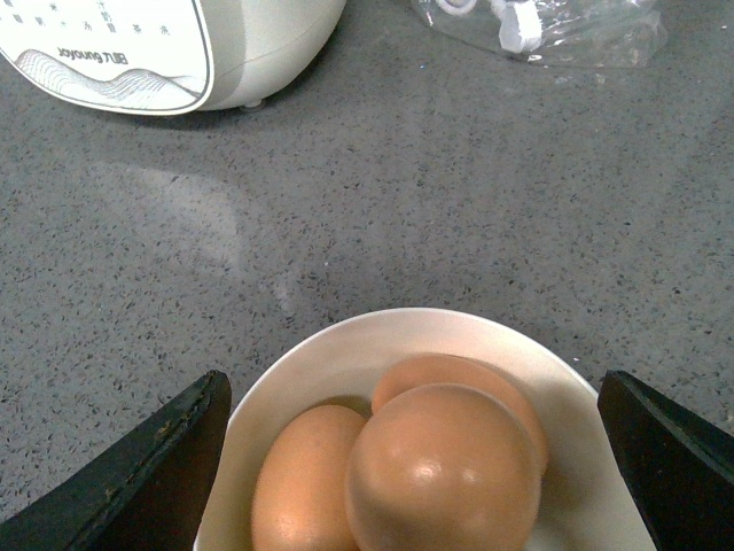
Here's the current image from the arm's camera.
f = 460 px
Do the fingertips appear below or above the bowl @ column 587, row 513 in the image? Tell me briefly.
In the image, the fingertips are above the bowl @ column 587, row 513.
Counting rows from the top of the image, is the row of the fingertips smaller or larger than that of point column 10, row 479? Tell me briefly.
The row number is smaller for the fingertips.
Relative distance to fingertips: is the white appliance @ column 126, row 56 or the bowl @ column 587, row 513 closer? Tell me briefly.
Go with the bowl.
